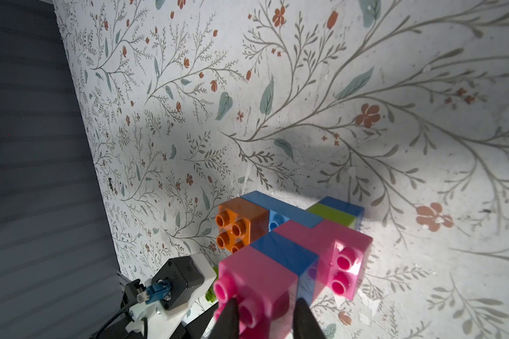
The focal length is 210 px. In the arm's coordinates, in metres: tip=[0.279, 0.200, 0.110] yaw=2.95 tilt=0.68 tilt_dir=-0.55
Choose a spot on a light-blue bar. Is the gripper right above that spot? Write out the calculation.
Light-blue bar: at (282, 206)
Going straight down, the gripper lands at: (271, 309)
Error right in the picture ≈ -0.034 m, ignoring height (the point only appears right of the landing spot because of the viewpoint)
Error up in the picture ≈ 0.022 m
Picture right, in the arm's axes = (cos(yaw), sin(yaw)) = (cos(2.95), sin(2.95)) = (-0.982, 0.190)
Picture up, in the arm's axes = (-sin(yaw), cos(yaw)) = (-0.190, -0.982)
Move = error right × picture right + error up × picture up = -0.034 × (-0.982, 0.190) + 0.022 × (-0.190, -0.982) = (0.029, -0.028) m
Goal = tip + move = (0.279, 0.200) + (0.029, -0.028) = (0.308, 0.172) m
Distance to move = √(0.029² + (-0.028)²) = 0.040 m
Lined up (within 0.02 m)? 0.040 ≥ 0.02, so no
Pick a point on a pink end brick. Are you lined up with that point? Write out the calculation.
Pink end brick: at (254, 275)
Going straight down, the gripper lands at: (271, 309)
Error right in the picture ≈ -0.007 m
Error up in the picture ≈ 0.015 m
Picture right, in the arm's axes = (cos(yaw), sin(yaw)) = (cos(2.95), sin(2.95)) = (-0.982, 0.190)
Picture up, in the arm's axes = (-sin(yaw), cos(yaw)) = (-0.190, -0.982)
Move = error right × picture right + error up × picture up = -0.007 × (-0.982, 0.190) + 0.015 × (-0.190, -0.982) = (0.004, -0.016) m
Goal = tip + move = (0.279, 0.200) + (0.004, -0.016) = (0.283, 0.184) m
Distance to move = √(0.004² + (-0.016)²) = 0.016 m
Lined up (within 0.02 m)? 0.016 < 0.02, so yes
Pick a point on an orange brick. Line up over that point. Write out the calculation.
Orange brick: at (242, 220)
Going straight down, the gripper lands at: (271, 309)
Error right in the picture ≈ -0.046 m
Error up in the picture ≈ 0.018 m
Picture right, in the arm's axes = (cos(yaw), sin(yaw)) = (cos(2.95), sin(2.95)) = (-0.982, 0.190)
Picture up, in the arm's axes = (-sin(yaw), cos(yaw)) = (-0.190, -0.982)
Move = error right × picture right + error up × picture up = -0.046 × (-0.982, 0.190) + 0.018 × (-0.190, -0.982) = (0.042, -0.026) m
Goal = tip + move = (0.279, 0.200) + (0.042, -0.026) = (0.321, 0.174) m
Distance to move = √(0.042² + (-0.026)²) = 0.049 m
Lined up before moving (within 0.02 m)? 0.049 ≥ 0.02, so no
